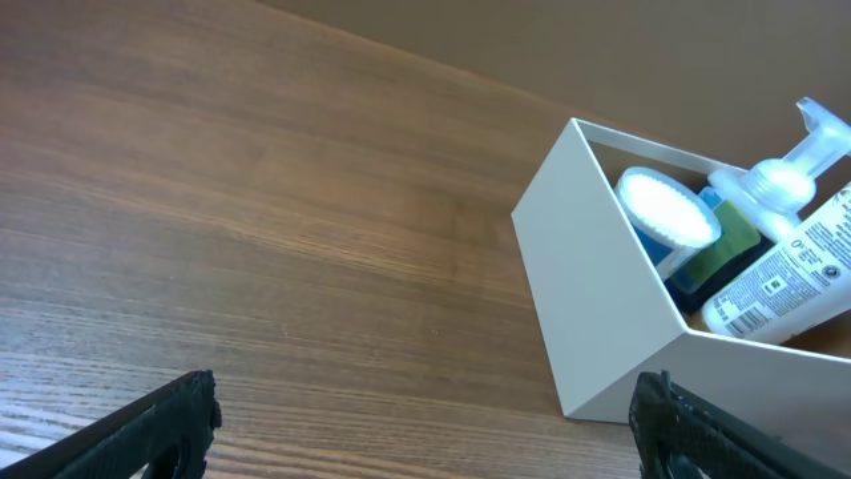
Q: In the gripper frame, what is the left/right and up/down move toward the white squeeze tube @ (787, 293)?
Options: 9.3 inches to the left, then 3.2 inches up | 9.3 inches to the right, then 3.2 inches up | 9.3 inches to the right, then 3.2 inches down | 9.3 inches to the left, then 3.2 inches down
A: 9.3 inches to the right, then 3.2 inches down
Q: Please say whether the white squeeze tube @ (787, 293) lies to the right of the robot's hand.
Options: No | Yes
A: Yes
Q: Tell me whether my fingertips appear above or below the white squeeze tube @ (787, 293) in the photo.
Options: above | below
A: below
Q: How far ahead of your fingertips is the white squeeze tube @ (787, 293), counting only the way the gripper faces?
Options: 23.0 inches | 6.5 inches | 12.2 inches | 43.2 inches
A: 6.5 inches
